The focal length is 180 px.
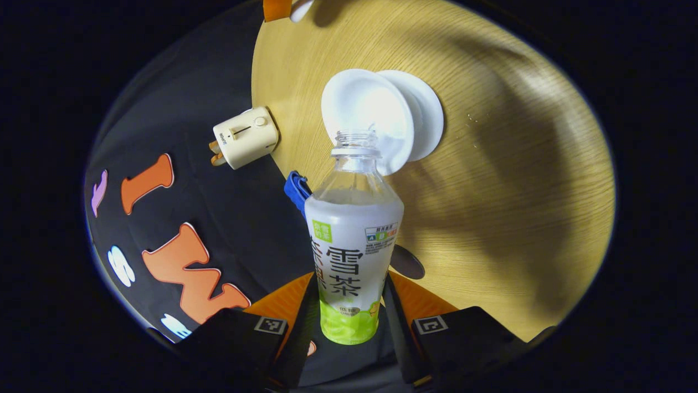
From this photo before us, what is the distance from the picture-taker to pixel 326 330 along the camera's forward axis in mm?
116

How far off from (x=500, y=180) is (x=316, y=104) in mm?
265

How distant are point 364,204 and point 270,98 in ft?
1.431

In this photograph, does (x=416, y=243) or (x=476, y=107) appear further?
(x=416, y=243)

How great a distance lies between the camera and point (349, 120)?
151 mm

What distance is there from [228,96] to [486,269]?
921 millimetres

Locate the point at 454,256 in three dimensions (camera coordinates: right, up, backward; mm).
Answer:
(140, -89, -192)

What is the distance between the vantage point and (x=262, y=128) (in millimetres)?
360

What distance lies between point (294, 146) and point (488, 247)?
41.5 centimetres

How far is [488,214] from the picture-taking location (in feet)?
0.428

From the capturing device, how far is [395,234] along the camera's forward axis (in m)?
0.093

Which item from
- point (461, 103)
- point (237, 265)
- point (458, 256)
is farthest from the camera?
point (237, 265)

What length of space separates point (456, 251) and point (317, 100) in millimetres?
312

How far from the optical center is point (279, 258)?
508mm

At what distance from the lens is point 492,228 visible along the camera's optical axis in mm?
131

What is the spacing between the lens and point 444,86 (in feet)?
0.329

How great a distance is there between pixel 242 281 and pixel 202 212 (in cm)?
28.8

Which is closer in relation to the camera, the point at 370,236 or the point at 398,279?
the point at 370,236

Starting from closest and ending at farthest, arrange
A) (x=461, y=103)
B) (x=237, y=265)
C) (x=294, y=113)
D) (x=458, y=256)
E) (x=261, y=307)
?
(x=261, y=307) → (x=461, y=103) → (x=458, y=256) → (x=294, y=113) → (x=237, y=265)

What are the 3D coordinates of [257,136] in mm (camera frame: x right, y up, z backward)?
(-216, 163, -359)

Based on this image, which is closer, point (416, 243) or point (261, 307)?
point (261, 307)

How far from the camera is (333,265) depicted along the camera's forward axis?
9.0 cm

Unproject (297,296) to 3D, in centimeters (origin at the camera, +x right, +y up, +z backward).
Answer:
(-3.3, -7.2, -9.3)
